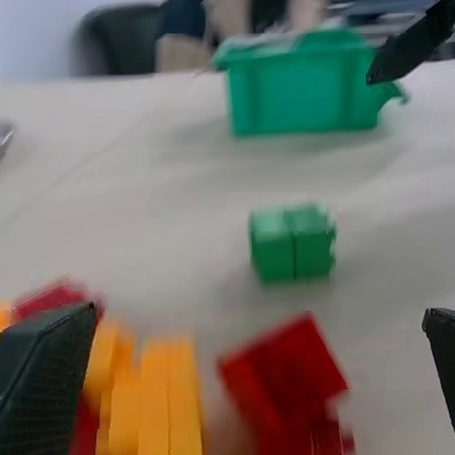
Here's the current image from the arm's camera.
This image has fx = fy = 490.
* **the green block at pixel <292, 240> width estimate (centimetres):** 4.5
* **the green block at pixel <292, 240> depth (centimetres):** 26.7
